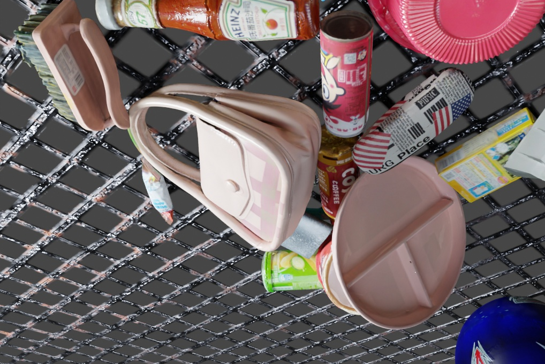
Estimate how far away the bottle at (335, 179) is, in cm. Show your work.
Edges: (332, 134), (332, 221)
Real size ~ 11.7 cm
Size in pixels = 221 - 134 = 87 px
Focal length ~ 490 px
Depth = focal length * real size / size in pixels = 490 * 11.7 / 87 = 65.9 cm
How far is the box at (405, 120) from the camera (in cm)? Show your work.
Edges: (358, 167), (468, 78)
Real size ~ 16.7 cm
Size in pixels = sqrt((468 - 358)**2 + (167 - 78)**2) = 141 px
Depth = focal length * real size / size in pixels = 490 * 16.7 / 141 = 58.0 cm
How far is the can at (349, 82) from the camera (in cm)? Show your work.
Edges: (346, 11), (346, 137)
Real size ~ 13.7 cm
Size in pixels = 137 - 11 = 126 px
Depth = focal length * real size / size in pixels = 490 * 13.7 / 126 = 53.3 cm
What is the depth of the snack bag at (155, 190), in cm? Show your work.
Edges: (145, 160), (169, 224)
Real size ~ 9.5 cm
Size in pixels = sqrt((169 - 145)**2 + (224 - 160)**2) = 68 px
Depth = focal length * real size / size in pixels = 490 * 9.5 / 68 = 68.5 cm
